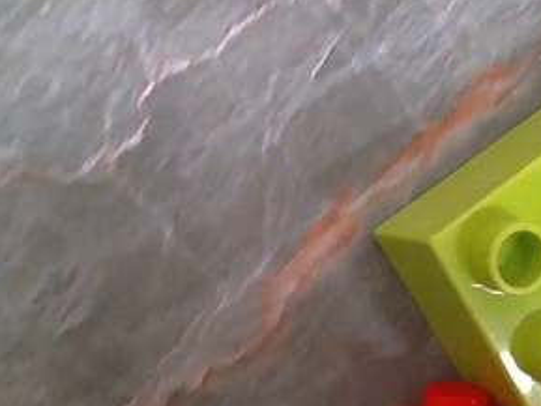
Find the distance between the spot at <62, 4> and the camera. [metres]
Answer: 0.097 metres
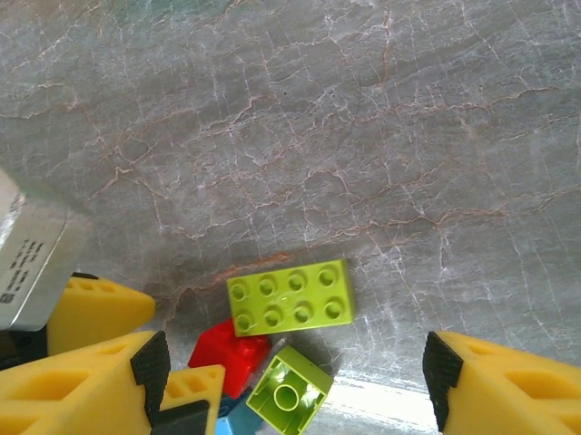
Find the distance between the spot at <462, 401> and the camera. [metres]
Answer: 0.074 metres
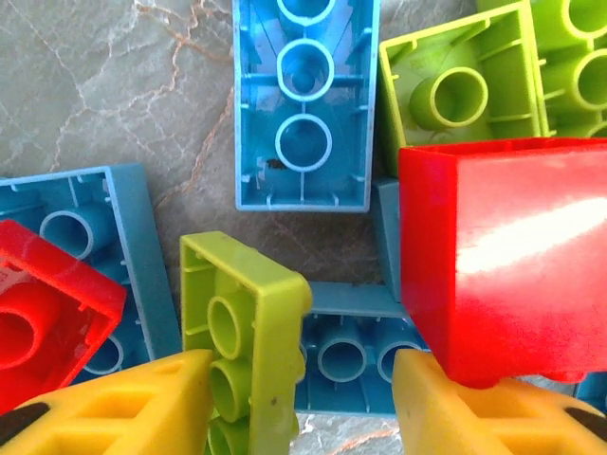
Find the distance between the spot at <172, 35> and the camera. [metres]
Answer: 0.102 metres
